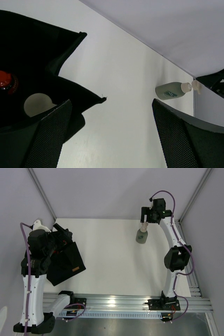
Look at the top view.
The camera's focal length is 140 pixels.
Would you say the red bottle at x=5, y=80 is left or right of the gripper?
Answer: left
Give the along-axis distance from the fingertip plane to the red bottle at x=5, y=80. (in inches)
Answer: 2.9 in
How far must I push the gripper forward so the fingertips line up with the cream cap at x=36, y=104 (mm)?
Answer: 49 mm
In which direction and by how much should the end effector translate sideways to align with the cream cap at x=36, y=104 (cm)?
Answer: left by 13.8 cm
